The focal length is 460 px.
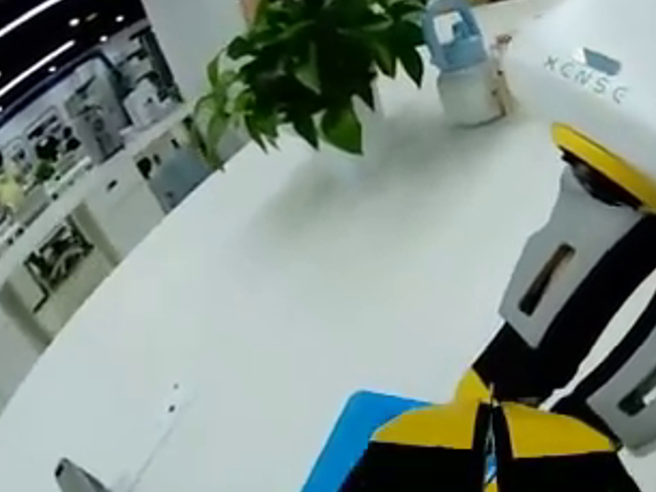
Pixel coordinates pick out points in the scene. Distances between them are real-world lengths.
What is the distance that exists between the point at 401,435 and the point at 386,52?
1.891ft

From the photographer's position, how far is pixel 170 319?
0.68 metres

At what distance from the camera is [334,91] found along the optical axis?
582 mm

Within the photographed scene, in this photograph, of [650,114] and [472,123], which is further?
[472,123]

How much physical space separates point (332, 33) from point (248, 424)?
0.48m

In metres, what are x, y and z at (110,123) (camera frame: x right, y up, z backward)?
(-1.506, 0.702, -2.699)

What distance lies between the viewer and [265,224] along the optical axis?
0.75 meters

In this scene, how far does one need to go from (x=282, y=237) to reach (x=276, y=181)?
0.22m

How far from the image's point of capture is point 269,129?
60.5 centimetres

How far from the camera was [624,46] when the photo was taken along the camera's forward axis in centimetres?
5.5

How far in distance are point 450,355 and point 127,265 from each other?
2.666 feet

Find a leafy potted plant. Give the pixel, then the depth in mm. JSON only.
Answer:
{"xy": [310, 54], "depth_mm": 546}

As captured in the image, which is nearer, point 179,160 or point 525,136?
point 525,136

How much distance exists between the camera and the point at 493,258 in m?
0.43

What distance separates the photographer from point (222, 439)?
0.44 meters

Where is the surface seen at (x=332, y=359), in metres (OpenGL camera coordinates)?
(-0.001, -0.113, -0.445)

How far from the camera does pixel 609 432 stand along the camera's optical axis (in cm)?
10.9
